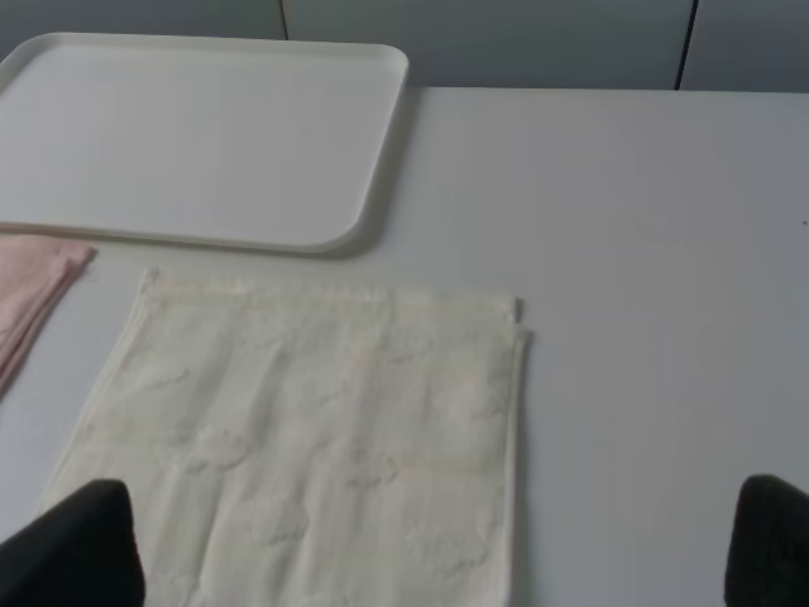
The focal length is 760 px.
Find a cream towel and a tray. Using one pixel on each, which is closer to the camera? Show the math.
Cream towel: at (316, 436), depth ≈ 40.8 cm
Tray: at (191, 134), depth ≈ 60.1 cm
Depths: 40.8 < 60.1
Answer: cream towel
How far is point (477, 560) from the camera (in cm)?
35.5
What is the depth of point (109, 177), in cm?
57.5
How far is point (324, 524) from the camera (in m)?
0.373
